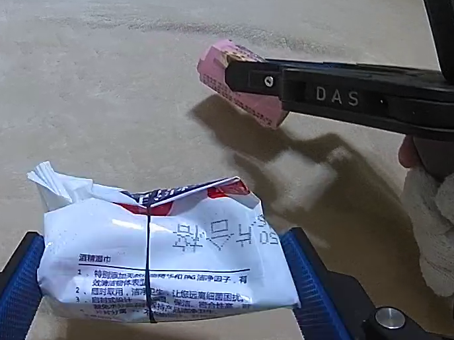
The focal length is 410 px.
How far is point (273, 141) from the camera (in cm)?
27.9
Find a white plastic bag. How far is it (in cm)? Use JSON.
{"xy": [181, 254], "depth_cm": 10.6}
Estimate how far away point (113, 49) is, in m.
0.32
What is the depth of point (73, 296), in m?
0.10
